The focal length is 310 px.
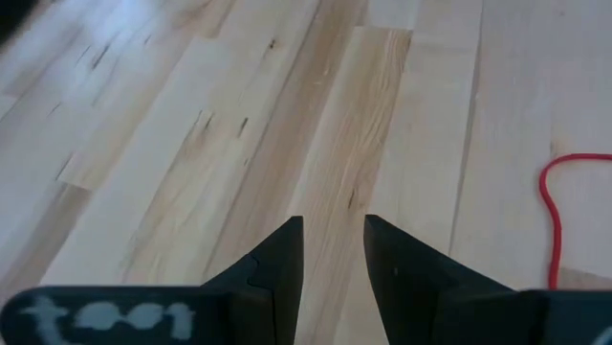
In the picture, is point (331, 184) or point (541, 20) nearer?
point (331, 184)

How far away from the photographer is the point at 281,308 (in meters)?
0.063

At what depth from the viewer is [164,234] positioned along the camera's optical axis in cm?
18.4

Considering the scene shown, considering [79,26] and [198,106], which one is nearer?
[198,106]

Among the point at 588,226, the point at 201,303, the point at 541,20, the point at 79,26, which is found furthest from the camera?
the point at 79,26

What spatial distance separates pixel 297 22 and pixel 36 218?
0.234 meters

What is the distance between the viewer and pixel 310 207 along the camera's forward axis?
0.580ft

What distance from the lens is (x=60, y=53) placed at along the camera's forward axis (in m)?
0.282

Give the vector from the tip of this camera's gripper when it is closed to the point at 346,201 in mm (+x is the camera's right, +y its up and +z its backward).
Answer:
(12, 4, -65)

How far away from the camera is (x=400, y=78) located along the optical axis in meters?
0.206

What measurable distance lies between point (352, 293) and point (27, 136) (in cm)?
27.3

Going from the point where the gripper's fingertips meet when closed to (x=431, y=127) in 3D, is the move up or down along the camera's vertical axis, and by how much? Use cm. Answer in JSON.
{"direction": "up", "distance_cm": 4.8}

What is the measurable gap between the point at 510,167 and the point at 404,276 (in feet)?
0.431

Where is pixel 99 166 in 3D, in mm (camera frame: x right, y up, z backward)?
(-146, 6, -215)

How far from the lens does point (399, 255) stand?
0.251 feet

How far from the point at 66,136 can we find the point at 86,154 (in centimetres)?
3.0

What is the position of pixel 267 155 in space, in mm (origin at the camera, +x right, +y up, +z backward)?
(-26, 13, -197)

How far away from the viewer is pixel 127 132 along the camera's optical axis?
0.225m

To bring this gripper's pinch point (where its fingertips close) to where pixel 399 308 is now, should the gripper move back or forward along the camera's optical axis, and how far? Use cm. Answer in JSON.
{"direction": "back", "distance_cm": 3.2}

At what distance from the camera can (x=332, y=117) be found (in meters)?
0.202

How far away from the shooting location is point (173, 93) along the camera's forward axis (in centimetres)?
23.5

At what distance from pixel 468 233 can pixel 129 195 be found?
7.98 inches

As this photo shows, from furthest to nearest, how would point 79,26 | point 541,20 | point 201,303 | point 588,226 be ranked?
point 79,26, point 541,20, point 588,226, point 201,303

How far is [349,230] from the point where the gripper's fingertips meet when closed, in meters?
0.060

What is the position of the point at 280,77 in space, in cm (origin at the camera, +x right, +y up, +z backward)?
(-2.0, 7.1, -22.5)

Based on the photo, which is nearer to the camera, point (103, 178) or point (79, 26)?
point (103, 178)

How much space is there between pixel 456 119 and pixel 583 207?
7.7 cm
